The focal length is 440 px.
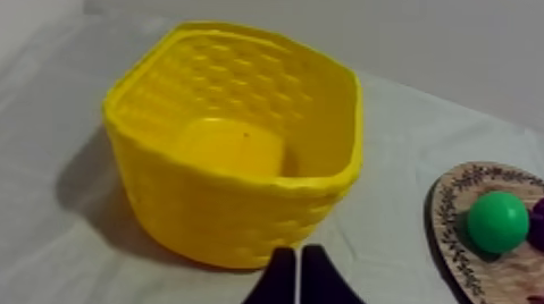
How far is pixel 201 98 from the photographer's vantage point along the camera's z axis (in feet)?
1.532

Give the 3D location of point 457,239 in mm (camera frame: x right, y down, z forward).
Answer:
(186, 88, 409)

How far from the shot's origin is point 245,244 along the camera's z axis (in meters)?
0.306

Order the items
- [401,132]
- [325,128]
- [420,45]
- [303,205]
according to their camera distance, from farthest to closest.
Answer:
[420,45] > [401,132] > [325,128] > [303,205]

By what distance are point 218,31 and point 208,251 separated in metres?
0.231

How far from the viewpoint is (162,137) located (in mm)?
417

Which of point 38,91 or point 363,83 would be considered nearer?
point 38,91

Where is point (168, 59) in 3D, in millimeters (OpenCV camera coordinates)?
(-97, -86, 397)

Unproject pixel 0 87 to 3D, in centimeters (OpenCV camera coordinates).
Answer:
(-32.6, -7.8, 45.1)

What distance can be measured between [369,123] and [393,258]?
23.0cm

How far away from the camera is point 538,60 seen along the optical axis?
0.614m

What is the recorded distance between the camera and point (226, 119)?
1.593 ft

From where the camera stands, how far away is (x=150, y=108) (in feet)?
1.243

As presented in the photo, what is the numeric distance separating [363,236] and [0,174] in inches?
13.78

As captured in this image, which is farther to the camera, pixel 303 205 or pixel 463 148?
pixel 463 148

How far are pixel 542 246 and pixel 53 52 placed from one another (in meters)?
0.661

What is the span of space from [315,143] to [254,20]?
0.298 metres

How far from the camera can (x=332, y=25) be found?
64.5cm

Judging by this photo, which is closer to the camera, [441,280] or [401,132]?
[441,280]

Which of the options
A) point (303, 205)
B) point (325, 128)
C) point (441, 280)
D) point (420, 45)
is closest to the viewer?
point (303, 205)

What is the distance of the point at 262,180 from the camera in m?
0.262

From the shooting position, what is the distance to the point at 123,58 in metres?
0.557

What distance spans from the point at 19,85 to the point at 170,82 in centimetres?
21.6
